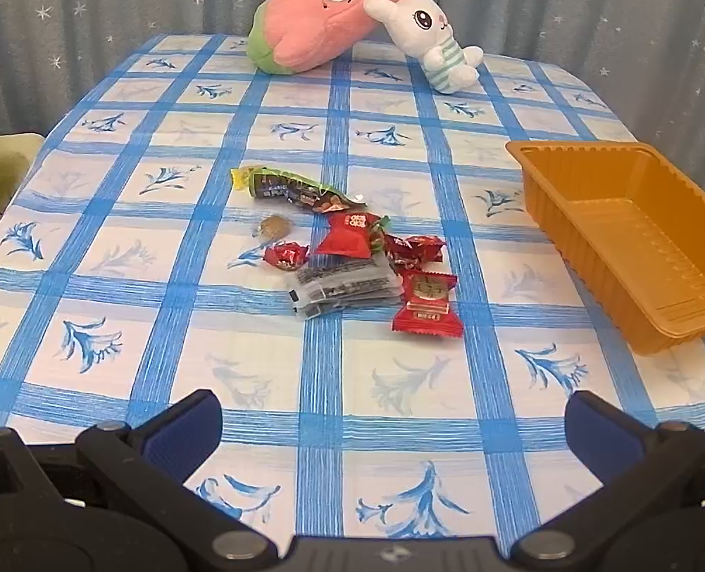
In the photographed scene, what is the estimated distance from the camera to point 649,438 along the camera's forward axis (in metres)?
0.087

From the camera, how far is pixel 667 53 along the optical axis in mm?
911

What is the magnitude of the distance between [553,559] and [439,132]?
626mm

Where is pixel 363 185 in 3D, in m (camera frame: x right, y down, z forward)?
(0.010, -0.104, 0.538)

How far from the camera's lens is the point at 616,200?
565 millimetres

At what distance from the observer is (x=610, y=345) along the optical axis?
399 millimetres

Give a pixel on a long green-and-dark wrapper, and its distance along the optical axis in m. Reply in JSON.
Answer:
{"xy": [296, 190], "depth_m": 0.485}

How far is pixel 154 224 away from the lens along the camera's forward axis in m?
0.467

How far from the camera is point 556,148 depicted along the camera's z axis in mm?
515

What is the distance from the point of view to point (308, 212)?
19.60 inches

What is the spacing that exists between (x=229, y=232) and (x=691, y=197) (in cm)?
48.6

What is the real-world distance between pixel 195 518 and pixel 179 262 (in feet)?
1.281

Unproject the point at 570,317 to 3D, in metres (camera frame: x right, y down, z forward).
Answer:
(0.185, 0.028, 0.420)

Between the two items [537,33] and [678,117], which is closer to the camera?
[537,33]

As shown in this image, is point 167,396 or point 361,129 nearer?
point 167,396

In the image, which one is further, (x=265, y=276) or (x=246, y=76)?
(x=246, y=76)

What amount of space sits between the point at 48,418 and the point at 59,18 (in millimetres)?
905

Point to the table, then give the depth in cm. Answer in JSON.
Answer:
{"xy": [78, 273], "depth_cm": 41.2}

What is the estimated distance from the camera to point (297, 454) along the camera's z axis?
12.50 inches
